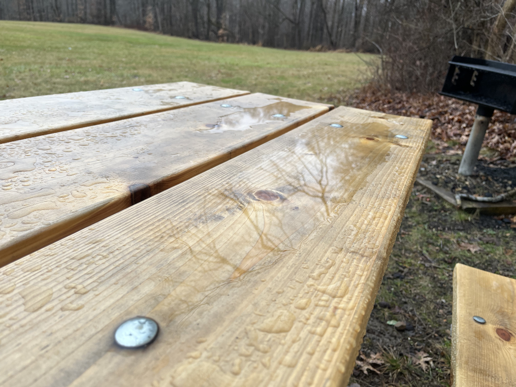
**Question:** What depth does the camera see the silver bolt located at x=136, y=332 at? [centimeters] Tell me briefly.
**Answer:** Along the camera's viewing axis, the silver bolt located at x=136, y=332 is 24.2 cm out.

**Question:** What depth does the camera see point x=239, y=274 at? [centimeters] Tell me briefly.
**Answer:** Along the camera's viewing axis, point x=239, y=274 is 28.8 cm out.

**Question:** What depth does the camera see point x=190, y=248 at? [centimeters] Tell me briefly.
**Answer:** Along the camera's viewing axis, point x=190, y=248 is 30.7 cm out.

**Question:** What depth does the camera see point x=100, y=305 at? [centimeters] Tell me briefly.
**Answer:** Along the camera's viewing axis, point x=100, y=305 is 25.8 cm out.

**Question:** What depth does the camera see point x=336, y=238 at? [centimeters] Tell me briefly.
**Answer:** Along the camera's viewing axis, point x=336, y=238 is 32.9 cm out.

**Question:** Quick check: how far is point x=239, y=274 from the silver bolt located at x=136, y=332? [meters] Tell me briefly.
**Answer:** The Euclidean distance from point x=239, y=274 to the silver bolt located at x=136, y=332 measures 0.075 m.

